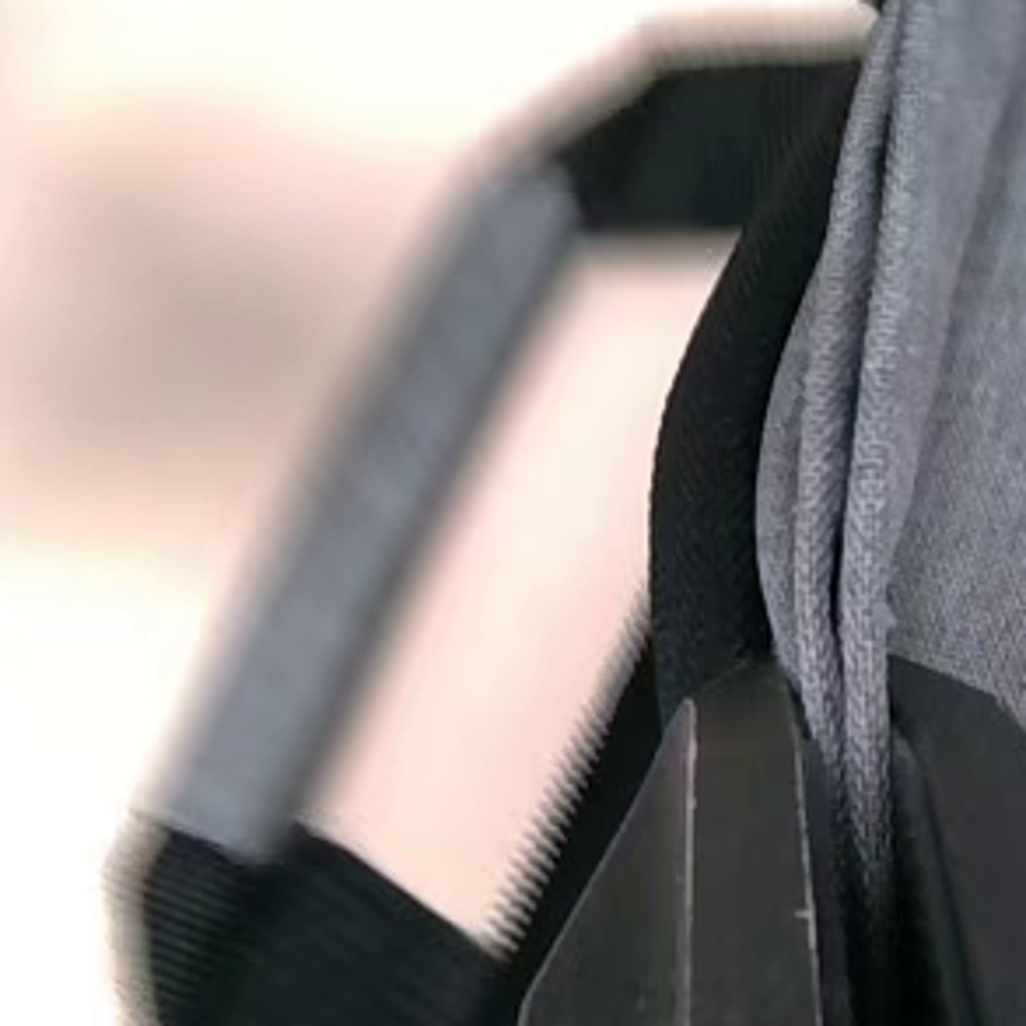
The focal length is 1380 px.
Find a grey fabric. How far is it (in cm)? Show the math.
Location: (278, 698)
Opposite edges: (210, 838), (533, 173)
Apparent size = √((533 - 210)² + (838 - 173)²) = 739 px
Physical size ≈ 8.7 cm
Depth = focal length × physical size / apparent size = 1380 × 8.7 / 739 = 16.2 cm
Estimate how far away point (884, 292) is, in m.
0.096
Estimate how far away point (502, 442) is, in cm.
15.8
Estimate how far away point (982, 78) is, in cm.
11.2
